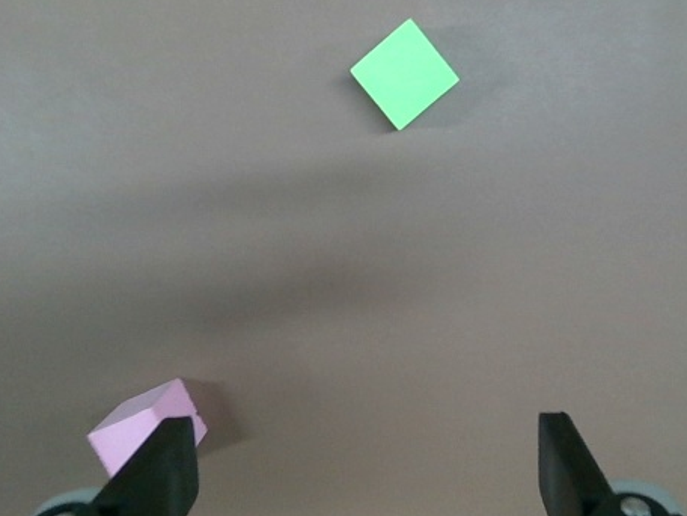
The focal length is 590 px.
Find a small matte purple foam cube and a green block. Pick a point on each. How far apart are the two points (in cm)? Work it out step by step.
Small matte purple foam cube: pixel (130, 424), depth ~ 48.3 cm
Green block: pixel (406, 74), depth ~ 44.3 cm
Gap in the image plane ~ 36.4 cm
Depth gap = 48.3 - 44.3 = 4.0 cm
Total distance = sqrt(gap in the image plane**2 + depth gap**2) = sqrt(36.4**2 + 4.0**2) = 36.6 cm
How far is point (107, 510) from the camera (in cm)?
11.3
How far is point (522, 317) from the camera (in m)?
0.53
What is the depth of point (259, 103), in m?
0.51
